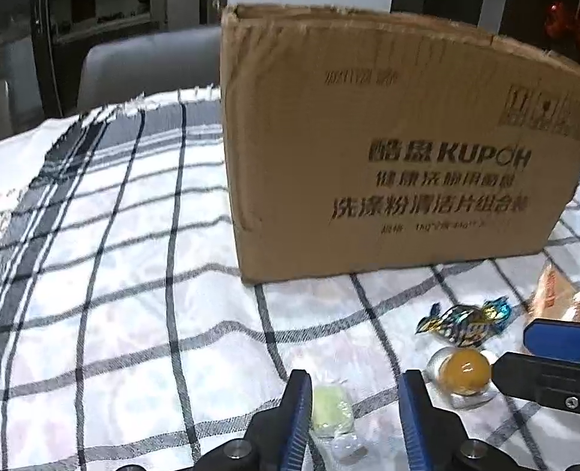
* **point (175, 149) depth estimate (cm):** 39.6
* **point (187, 290) observed depth (cm):** 22.7
* **point (182, 252) minus point (394, 359) depth (cm):** 7.3
* **distance camera to point (57, 266) (cm):** 25.1
